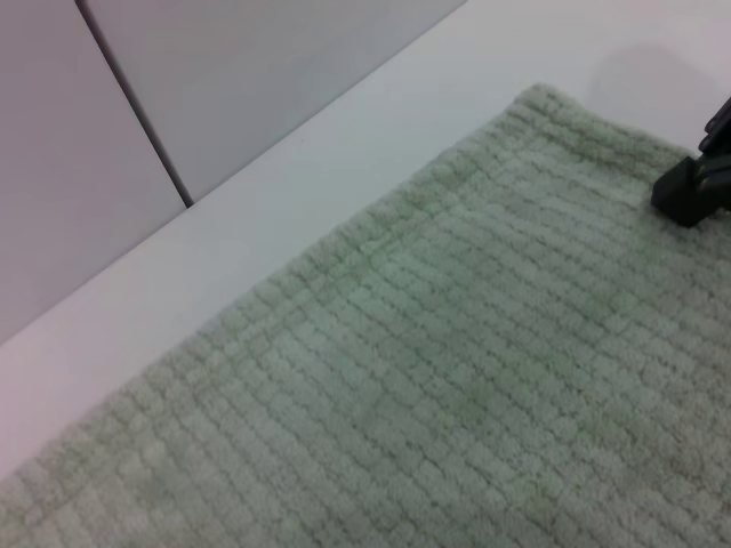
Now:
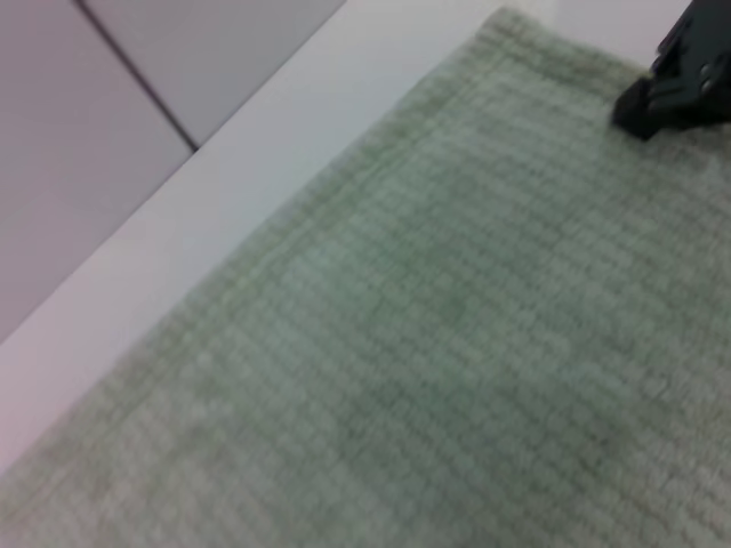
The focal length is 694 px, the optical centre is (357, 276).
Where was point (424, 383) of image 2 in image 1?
[434, 501]
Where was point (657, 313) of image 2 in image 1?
out of view
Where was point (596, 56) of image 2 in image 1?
[641, 139]
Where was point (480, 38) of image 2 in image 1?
[510, 114]
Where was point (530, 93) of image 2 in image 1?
[565, 173]
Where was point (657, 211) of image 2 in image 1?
[721, 311]
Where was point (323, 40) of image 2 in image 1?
[334, 109]
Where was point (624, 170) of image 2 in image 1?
[678, 262]
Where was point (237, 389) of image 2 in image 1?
[191, 493]
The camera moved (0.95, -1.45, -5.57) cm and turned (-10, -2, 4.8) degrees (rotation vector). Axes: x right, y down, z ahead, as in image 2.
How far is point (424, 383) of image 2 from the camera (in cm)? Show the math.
Match in image 1: (434, 501)
Lens distortion: small
With the camera's turn undone = (434, 501) rotated by (10, 2, -4.8) degrees = (468, 366)
Parallax in x = 468 − 424 = 44 px
Pixels from centre = 468 − 357 = 111 px
Depth = (focal length × move right − pixels from centre × move ahead) ÷ parallax = (694 × 0.95 − 111 × (-5.57)) ÷ 44 = (659.3 − (-618.27)) ÷ 44 = 1277.57 ÷ 44 = 29.0 cm
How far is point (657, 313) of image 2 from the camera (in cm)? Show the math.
Match in image 1: out of view, so can't triangulate
Depth by eye ≈ 28.0 cm
